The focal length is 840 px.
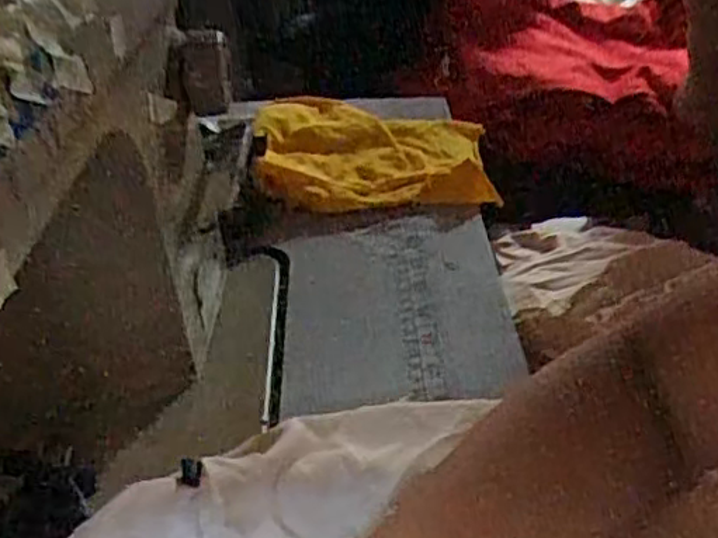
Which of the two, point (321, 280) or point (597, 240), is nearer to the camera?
point (321, 280)

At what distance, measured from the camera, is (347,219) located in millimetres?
549

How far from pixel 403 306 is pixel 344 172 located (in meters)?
0.122

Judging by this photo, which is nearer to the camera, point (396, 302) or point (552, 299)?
point (396, 302)

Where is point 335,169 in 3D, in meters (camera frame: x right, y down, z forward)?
(-0.017, -0.073, 0.612)

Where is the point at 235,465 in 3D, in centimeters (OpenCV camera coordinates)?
(-4.8, 7.7, 32.8)

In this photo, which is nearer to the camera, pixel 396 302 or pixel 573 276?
pixel 396 302

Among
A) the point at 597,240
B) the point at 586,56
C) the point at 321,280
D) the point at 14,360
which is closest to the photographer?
the point at 14,360

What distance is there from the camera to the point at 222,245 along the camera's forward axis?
49.0 centimetres

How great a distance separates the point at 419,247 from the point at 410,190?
0.050 m

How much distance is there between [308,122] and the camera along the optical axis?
66.6 centimetres

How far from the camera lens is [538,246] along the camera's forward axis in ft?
2.350

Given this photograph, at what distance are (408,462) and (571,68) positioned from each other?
3.469 feet

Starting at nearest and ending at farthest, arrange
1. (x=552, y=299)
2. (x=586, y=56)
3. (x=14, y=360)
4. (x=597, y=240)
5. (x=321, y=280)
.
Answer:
(x=14, y=360), (x=321, y=280), (x=552, y=299), (x=597, y=240), (x=586, y=56)

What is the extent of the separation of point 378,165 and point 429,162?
38 millimetres

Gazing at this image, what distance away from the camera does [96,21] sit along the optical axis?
0.989 feet

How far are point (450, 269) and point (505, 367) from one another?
2.83 inches

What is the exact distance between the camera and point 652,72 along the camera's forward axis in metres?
1.195

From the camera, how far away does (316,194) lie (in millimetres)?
555

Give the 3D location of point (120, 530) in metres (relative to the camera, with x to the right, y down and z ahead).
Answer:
(-0.085, 0.094, 0.304)

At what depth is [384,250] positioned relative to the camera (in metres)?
0.540

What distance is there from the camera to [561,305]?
61.2cm

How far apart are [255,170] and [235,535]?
0.273 meters
